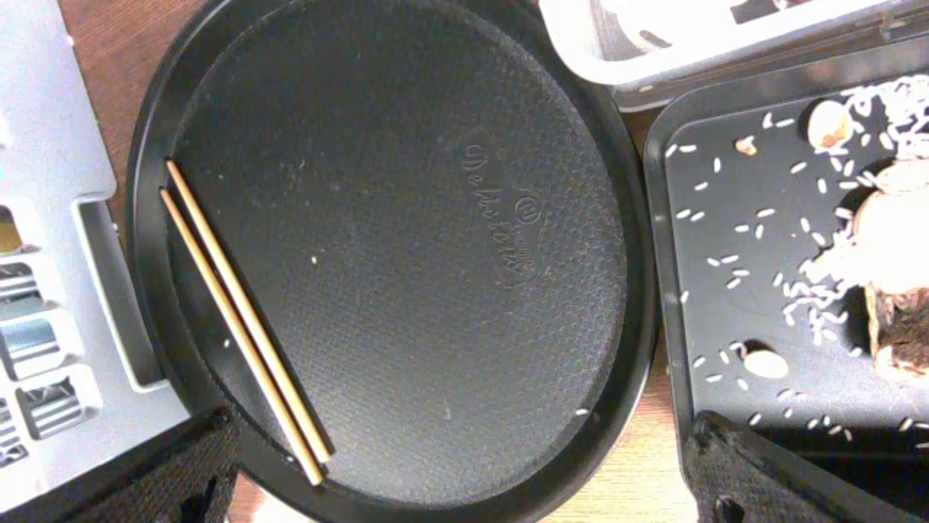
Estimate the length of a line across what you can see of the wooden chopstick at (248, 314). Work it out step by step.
Physical size ≈ 24.3 cm
Edge pixels: (167, 160), (325, 461)
Size in the image = √((325 − 167)² + (461 − 160)²) = 340 px
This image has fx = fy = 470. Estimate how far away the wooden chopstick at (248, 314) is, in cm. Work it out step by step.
Depth = focal length × physical size ÷ size in the image = 470 × 24.3 ÷ 340 = 33.6 cm
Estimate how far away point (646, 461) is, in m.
0.258
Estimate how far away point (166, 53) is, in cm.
30.6
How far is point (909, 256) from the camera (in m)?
0.192
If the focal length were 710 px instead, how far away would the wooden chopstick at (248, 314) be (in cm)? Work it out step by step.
Depth = focal length × physical size ÷ size in the image = 710 × 24.3 ÷ 340 = 50.7 cm
